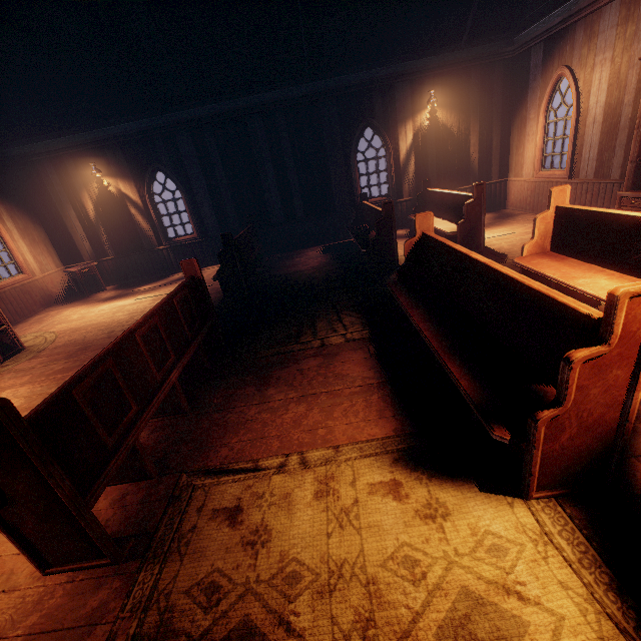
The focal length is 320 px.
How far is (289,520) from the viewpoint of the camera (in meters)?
2.09

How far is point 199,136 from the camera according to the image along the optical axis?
344 inches

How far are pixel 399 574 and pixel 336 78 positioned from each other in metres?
10.0

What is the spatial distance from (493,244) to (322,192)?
4.99m

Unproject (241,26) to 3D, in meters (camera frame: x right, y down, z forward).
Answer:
(-1.75, -6.55, 7.14)

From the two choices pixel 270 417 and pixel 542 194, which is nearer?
pixel 270 417

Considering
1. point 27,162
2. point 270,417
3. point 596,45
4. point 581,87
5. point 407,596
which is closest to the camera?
point 407,596

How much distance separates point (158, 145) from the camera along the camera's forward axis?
28.9ft

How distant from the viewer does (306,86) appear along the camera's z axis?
8289 mm

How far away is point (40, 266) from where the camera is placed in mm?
9250

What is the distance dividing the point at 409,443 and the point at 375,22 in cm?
935

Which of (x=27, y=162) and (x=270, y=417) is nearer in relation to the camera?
(x=270, y=417)

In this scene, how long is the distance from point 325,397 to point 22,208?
10.9 m

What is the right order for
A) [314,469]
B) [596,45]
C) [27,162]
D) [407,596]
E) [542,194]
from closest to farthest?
[407,596] → [314,469] → [596,45] → [542,194] → [27,162]

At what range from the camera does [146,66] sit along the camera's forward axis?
24.8ft

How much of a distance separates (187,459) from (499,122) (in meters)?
10.9

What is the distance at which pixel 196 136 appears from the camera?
8.75 meters

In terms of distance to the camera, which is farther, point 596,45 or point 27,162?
point 27,162

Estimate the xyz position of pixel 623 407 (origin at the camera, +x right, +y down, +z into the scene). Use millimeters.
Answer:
(1584, 453, 1676)

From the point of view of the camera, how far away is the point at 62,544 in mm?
1982

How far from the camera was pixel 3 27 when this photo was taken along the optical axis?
21.5 feet

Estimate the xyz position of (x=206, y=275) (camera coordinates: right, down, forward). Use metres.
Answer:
(-3.22, -1.26, 9.07)

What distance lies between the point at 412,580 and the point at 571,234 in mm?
4147
